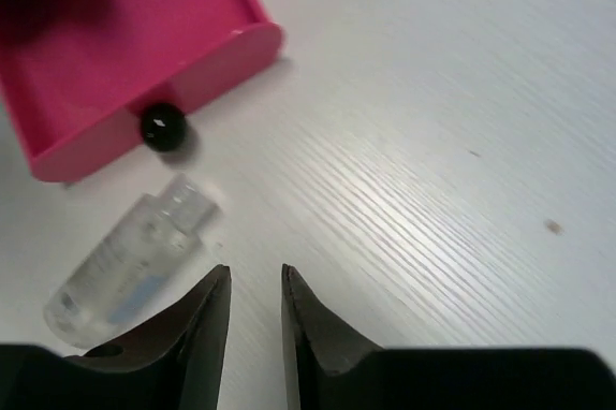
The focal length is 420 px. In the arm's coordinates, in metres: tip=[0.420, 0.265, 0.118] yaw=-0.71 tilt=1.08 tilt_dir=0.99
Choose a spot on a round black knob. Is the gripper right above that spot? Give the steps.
Round black knob: pixel (163, 121)
Where the gripper would land: (303, 288)
Error right in the image ≈ -0.074 m
Error up in the image ≈ 0.094 m
Image right, in the arm's axes = (cos(yaw), sin(yaw)) = (cos(-0.71), sin(-0.71)) = (0.758, -0.652)
Image up, in the arm's axes = (-sin(yaw), cos(yaw)) = (0.652, 0.758)
Move = error right × image right + error up × image up = -0.074 × (0.758, -0.652) + 0.094 × (0.652, 0.758) = (0.005, 0.119) m
New position = tip + move = (0.420, 0.265) + (0.005, 0.119) = (0.425, 0.384) m
Length of the move = √(0.005² + 0.119²) = 0.119 m
Lined up (within 0.02 m)? 0.119 ≥ 0.02, so no
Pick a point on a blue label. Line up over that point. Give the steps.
Blue label: pixel (145, 290)
Where the gripper would land: (303, 288)
Error right in the image ≈ -0.102 m
Error up in the image ≈ -0.002 m
Image right, in the arm's axes = (cos(yaw), sin(yaw)) = (cos(-0.71), sin(-0.71)) = (0.758, -0.652)
Image up, in the arm's axes = (-sin(yaw), cos(yaw)) = (0.652, 0.758)
Move = error right × image right + error up × image up = -0.102 × (0.758, -0.652) + (-0.002) × (0.652, 0.758) = (-0.079, 0.065) m
New position = tip + move = (0.420, 0.265) + (-0.079, 0.065) = (0.341, 0.330) m
Length of the move = √((-0.079)² + 0.065²) = 0.102 m
Lined up before moving (within 0.02 m)? 0.102 ≥ 0.02, so no
